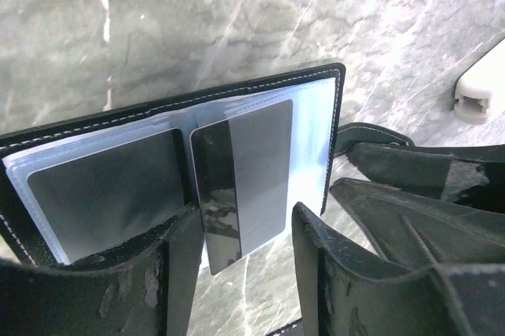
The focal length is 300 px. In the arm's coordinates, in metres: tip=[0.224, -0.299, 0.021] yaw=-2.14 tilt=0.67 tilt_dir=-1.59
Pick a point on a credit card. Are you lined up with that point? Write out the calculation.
Credit card: at (258, 169)
Spot straight below the gripper: (241, 198)
Offset right in the image ≈ 0.011 m
Offset up in the image ≈ 0.015 m
Image right, in the arm's axes = (cos(yaw), sin(yaw)) = (cos(-2.14), sin(-2.14)) = (-0.539, -0.842)
Image up, in the arm's axes = (-sin(yaw), cos(yaw)) = (0.842, -0.539)
Move = offset right × image right + offset up × image up = 0.011 × (-0.539, -0.842) + 0.015 × (0.842, -0.539) = (0.007, -0.017) m
New position = tip + move = (0.224, -0.299) + (0.007, -0.017) = (0.231, -0.316) m
Distance to move = √(0.007² + (-0.017)²) = 0.018 m
Lined up (within 0.02 m)? 0.018 < 0.02, so yes
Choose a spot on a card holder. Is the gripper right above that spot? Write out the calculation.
Card holder: at (311, 140)
Spot straight below the gripper: (241, 198)
Offset right in the image ≈ 0.044 m
Offset up in the image ≈ 0.022 m
Image right, in the arm's axes = (cos(yaw), sin(yaw)) = (cos(-2.14), sin(-2.14)) = (-0.539, -0.842)
Image up, in the arm's axes = (-sin(yaw), cos(yaw)) = (0.842, -0.539)
Move = offset right × image right + offset up × image up = 0.044 × (-0.539, -0.842) + 0.022 × (0.842, -0.539) = (-0.005, -0.049) m
New position = tip + move = (0.224, -0.299) + (-0.005, -0.049) = (0.219, -0.348) m
Distance to move = √((-0.005)² + (-0.049)²) = 0.049 m
Lined up (within 0.02 m)? 0.049 ≥ 0.02, so no
